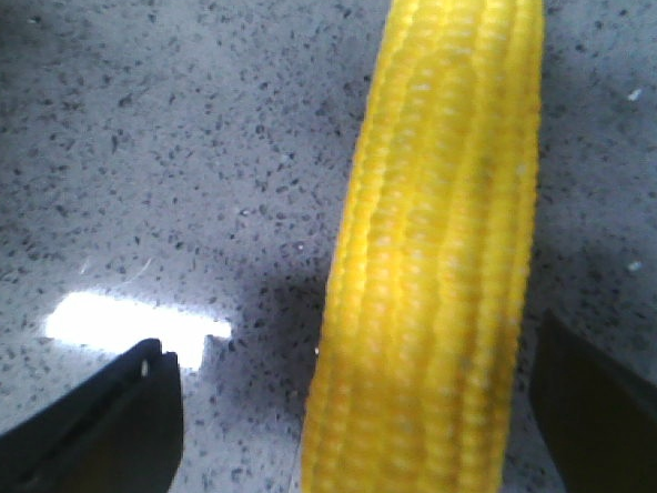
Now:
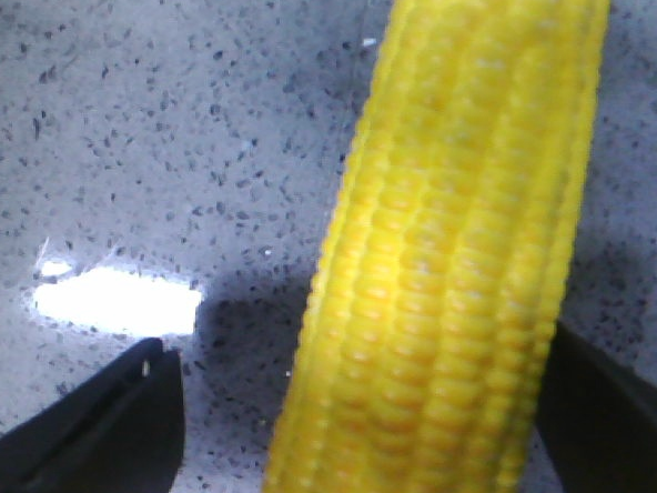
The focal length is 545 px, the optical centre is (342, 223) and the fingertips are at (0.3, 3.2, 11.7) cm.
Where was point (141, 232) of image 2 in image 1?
[197, 230]
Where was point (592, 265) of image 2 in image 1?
[572, 260]
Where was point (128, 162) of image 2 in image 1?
[188, 172]
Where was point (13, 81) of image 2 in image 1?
[97, 105]
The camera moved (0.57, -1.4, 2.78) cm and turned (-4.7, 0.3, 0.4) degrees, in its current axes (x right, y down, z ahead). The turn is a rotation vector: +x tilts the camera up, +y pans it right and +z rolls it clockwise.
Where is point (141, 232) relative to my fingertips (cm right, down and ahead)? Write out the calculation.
Same point in image 1: (197, 230)
Lens distortion: small
With the camera's turn undone = (197, 230) rotated by (4.7, -0.3, -0.4) degrees = (194, 186)
Shift in x = 194 − 141 = 53 px
Pixels from centre = 194 − 342 = -148 px
Depth = (focal length × move right − pixels from centre × move ahead) / shift = (545 × 0.57 − (-148) × 2.78) / 53 = (310.65 − (-411.44)) / 53 = 722.09 / 53 = 13.6 cm
Right of the camera = (x − centre x) × depth / focal length = (141 − 342) × 13.6 / 545 = -5.0 cm
Down from the camera = (y − centre y) × depth / focal length = (232 − 223) × 13.6 / 545 = 0.2 cm
Offset = (right, down, depth) − fingertips = (-5.0, 0.2, 13.6) − (0.3, 3.2, 11.7) = (-5.3, -3.0, 1.9) cm
Between the fingers? no
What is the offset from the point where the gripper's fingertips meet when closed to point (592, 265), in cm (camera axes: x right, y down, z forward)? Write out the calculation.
Same point in image 1: (572, 260)
Lens distortion: small
With the camera's turn undone = (572, 260) rotated by (4.7, -0.3, -0.4) degrees = (568, 214)
Shift in y = 214 − 265 = -51 px
Pixels from centre = 214 − 223 = -9 px
Depth = (focal length × move down − pixels from centre × move ahead) / shift = (545 × (-1.4) − (-9) × 2.78) / (-51) = (-763 − (-25.02)) / (-51) = -737.98 / (-51) = 14.5 cm
Right of the camera = (x − centre x) × depth / focal length = (592 − 342) × 14.5 / 545 = 6.7 cm
Down from the camera = (y − centre y) × depth / focal length = (265 − 223) × 14.5 / 545 = 1.1 cm
Offset = (right, down, depth) − fingertips = (6.7, 1.1, 14.5) − (0.3, 3.2, 11.7) = (6.4, -2.1, 2.8) cm
Between the fingers? no
